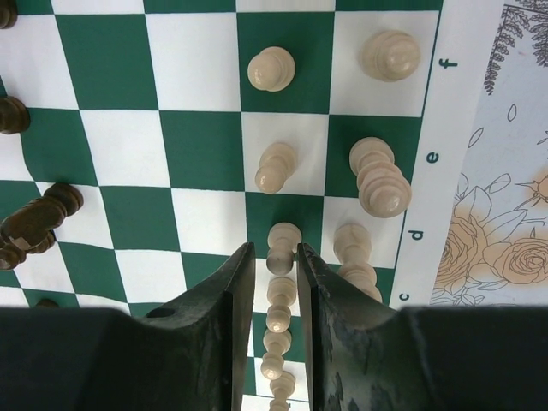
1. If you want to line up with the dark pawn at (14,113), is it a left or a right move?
I'd say left.
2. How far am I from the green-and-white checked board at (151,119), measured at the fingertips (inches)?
The gap is 3.2 inches.
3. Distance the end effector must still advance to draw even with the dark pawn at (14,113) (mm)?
Roughly 49 millimetres.
